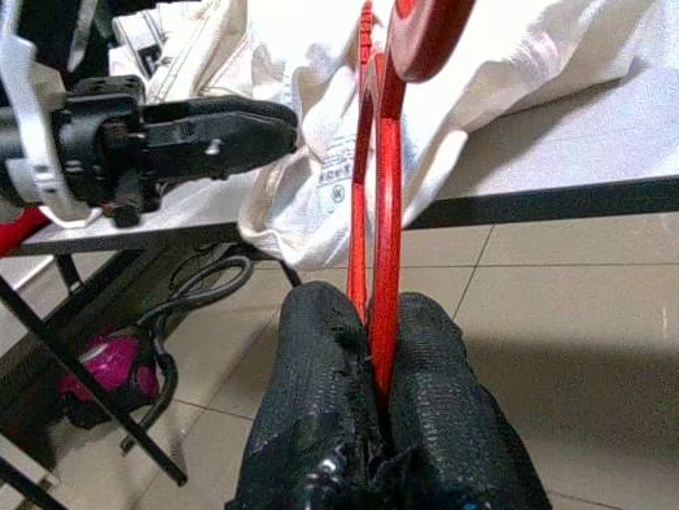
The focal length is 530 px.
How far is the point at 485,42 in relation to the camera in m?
0.23

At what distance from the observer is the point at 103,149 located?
0.767 feet

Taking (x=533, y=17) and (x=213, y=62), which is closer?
(x=533, y=17)

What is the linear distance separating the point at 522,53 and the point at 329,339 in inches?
7.55

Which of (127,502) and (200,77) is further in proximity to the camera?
(127,502)

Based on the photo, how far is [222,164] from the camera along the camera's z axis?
24.9 centimetres

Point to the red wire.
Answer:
(438, 5)

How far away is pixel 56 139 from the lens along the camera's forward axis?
0.23 metres

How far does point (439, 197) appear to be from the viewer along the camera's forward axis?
0.25 metres

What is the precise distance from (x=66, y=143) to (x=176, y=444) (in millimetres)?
1181

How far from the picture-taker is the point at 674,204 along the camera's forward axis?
19.6cm

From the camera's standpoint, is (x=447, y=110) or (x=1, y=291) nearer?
(x=447, y=110)

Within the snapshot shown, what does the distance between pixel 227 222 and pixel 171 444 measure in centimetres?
111.2

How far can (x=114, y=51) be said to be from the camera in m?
0.54

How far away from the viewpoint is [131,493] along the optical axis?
118.9cm

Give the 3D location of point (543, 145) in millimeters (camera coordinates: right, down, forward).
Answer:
(96, -51, 248)

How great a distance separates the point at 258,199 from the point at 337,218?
2.76 inches

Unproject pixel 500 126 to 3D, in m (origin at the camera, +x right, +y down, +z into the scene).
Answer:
(0.085, -0.068, 0.279)
